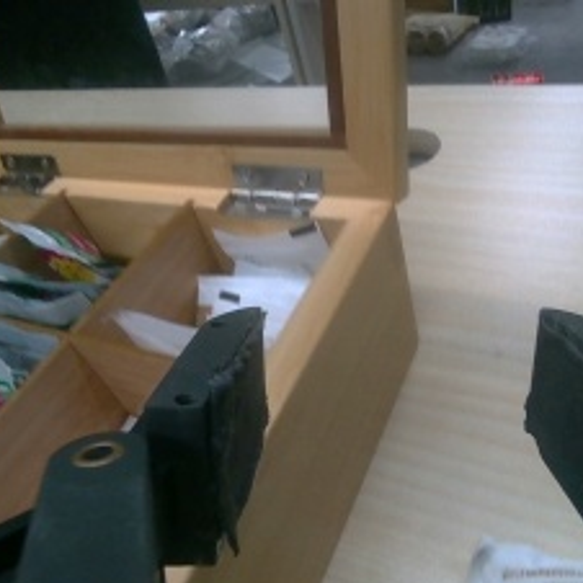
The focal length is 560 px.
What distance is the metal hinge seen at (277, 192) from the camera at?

About 8.1 inches.

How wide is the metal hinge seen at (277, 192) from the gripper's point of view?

About 0.7 inches.

